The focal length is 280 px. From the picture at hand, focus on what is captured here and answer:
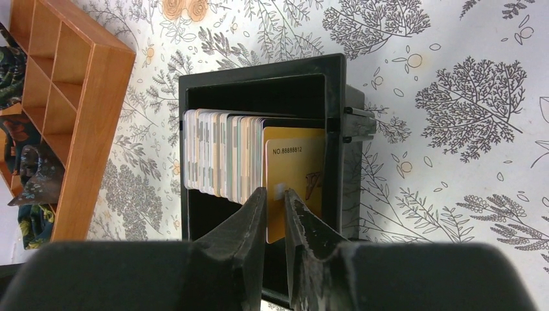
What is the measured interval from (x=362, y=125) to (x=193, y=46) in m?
0.210

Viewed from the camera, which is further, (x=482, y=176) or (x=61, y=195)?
(x=61, y=195)

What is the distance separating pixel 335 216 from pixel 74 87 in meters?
0.412

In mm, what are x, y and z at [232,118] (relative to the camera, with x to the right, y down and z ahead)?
(-27, -24, 169)

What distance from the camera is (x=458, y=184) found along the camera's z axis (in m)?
0.180

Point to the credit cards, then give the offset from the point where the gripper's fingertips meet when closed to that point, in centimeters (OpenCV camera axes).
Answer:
(223,152), offset (-3.3, -2.2, 2.6)

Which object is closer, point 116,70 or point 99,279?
point 99,279

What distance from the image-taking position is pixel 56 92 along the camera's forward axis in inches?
15.02

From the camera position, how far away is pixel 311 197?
162 millimetres

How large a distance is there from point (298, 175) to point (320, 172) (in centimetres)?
1.7

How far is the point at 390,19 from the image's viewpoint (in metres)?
0.193

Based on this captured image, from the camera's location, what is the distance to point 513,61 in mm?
161

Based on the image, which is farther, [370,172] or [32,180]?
[32,180]

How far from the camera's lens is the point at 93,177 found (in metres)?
0.402

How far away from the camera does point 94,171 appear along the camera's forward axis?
0.398 meters

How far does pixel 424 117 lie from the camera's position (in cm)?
18.7

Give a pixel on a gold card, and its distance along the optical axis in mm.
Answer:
(294, 171), 156 mm

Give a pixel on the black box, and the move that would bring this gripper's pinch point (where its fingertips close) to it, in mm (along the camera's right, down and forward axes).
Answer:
(259,74), offset (-9, -66, 10)

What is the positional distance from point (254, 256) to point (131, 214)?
0.365 meters

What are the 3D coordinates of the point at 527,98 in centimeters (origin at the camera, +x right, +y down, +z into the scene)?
(14.4, -3.5, 15.9)
